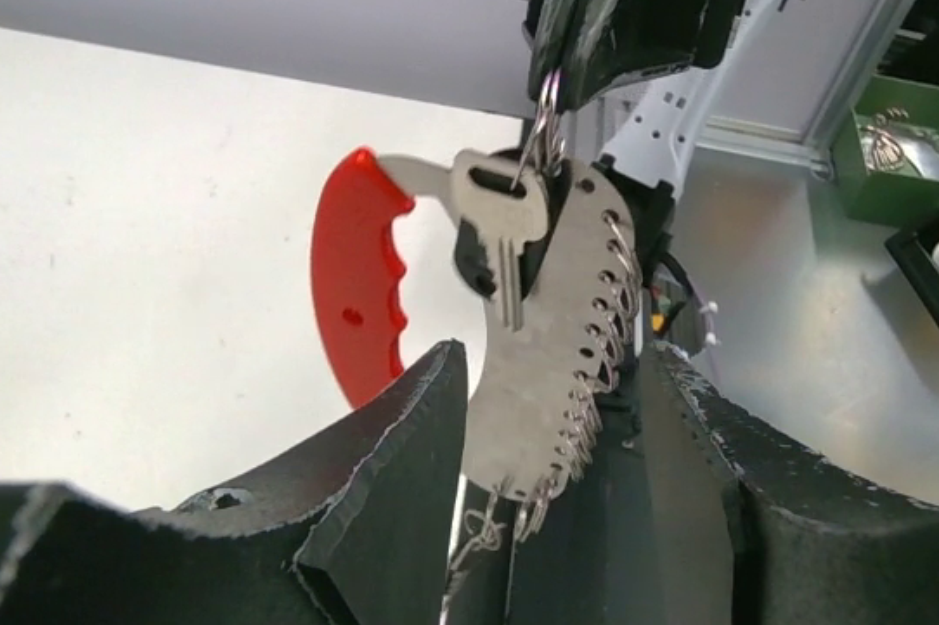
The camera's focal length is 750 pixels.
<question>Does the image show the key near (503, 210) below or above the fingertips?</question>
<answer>The key near (503, 210) appears above the fingertips in the image.</answer>
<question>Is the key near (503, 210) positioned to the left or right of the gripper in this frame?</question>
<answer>To grasp the key near (503, 210), the jaws have to slide left.</answer>
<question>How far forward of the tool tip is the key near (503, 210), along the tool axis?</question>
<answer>The approach-axis offset between the TCP and the key near (503, 210) is 4 centimetres.</answer>
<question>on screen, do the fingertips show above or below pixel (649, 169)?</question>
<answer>The fingertips appear below pixel (649, 169) in the image.</answer>
